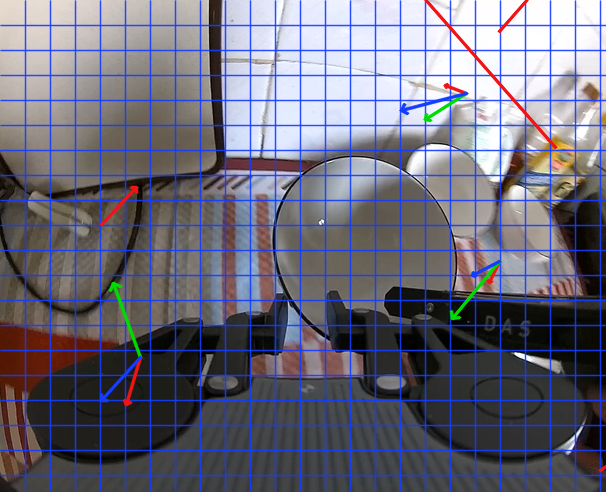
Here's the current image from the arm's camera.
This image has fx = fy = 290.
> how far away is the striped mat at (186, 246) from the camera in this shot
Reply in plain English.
From the look of it, the striped mat at (186, 246) is 10.1 in from the camera.
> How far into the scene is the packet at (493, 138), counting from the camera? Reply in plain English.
The depth of the packet at (493, 138) is 11.4 in.
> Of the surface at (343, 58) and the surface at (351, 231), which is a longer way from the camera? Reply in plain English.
Between the surface at (343, 58) and the surface at (351, 231), the more distant from the lens is the surface at (343, 58).
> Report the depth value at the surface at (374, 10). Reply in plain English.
In this image, the depth of the surface at (374, 10) is roughly 6.7 in.
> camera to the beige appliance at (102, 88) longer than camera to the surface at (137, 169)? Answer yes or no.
no
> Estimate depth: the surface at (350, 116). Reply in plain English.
In camera coordinates, the surface at (350, 116) has a depth of 11.2 in.
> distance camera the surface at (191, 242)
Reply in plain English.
From where the picture was taken, the surface at (191, 242) is about 10.2 in away.
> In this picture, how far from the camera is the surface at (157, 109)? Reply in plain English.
Relative to the camera, the surface at (157, 109) sits at a depth of 8.0 in.
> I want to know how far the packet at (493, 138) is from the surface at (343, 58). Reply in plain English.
A string stretched from the packet at (493, 138) to the surface at (343, 58) would measure 8.8 in.
